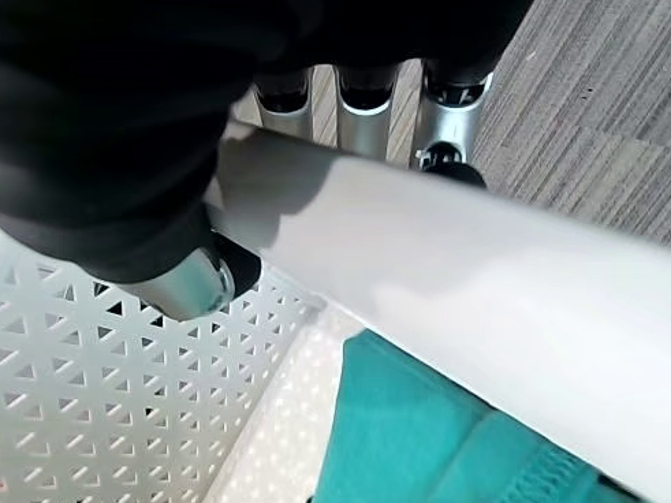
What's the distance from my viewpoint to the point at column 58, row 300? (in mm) 127 mm
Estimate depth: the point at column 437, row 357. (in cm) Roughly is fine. 7 cm
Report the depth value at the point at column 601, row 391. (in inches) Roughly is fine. 2 in
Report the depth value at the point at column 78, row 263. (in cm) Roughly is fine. 7 cm
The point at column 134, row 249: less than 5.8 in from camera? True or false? true
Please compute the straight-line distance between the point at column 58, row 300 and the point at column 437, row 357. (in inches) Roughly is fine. 5 in
